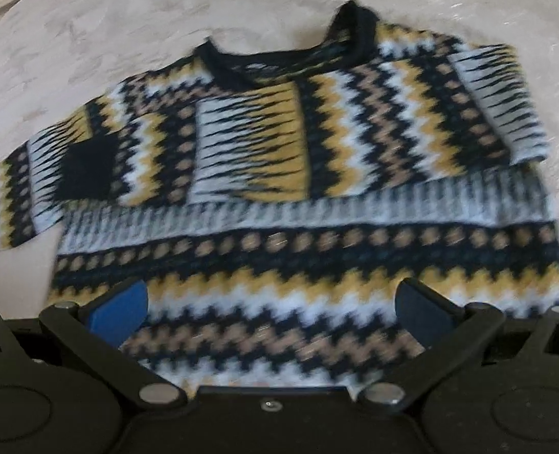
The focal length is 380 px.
Distance of point (383, 184) from the lens, in cm? Tell me briefly. Answer: The camera is separated from point (383, 184) by 26.5 cm.
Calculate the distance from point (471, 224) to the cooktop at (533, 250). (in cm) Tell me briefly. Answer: I can't find the cooktop in this picture.
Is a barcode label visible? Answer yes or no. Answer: no
Where in the image can you see the knitted sweater? Answer: (321, 176)
